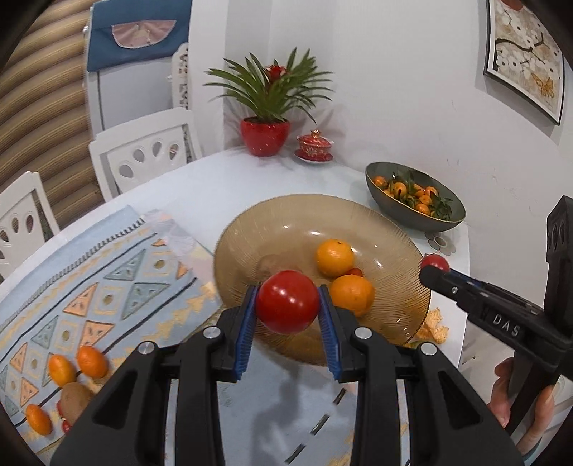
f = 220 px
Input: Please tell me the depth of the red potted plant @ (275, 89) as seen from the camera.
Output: Roughly 0.519 metres.
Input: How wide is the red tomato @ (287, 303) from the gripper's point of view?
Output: Roughly 0.033 metres.
